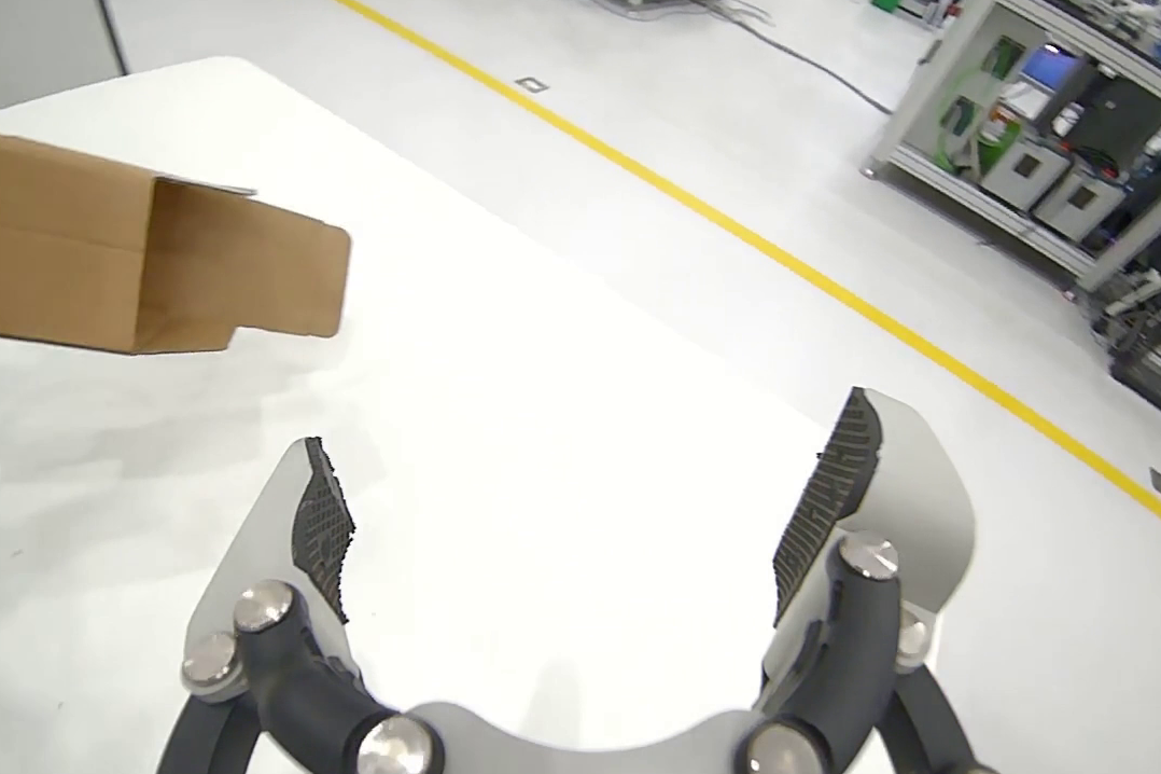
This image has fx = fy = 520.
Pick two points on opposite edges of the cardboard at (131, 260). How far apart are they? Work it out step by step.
Actual size ~ 8.2 cm
Endpoints: (119, 350), (144, 170)
Size in the image = sqrt((144 - 119)**2 + (350 - 170)**2) = 182 px
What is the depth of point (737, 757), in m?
0.057
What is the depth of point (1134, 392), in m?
1.947
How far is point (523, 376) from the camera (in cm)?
43.5
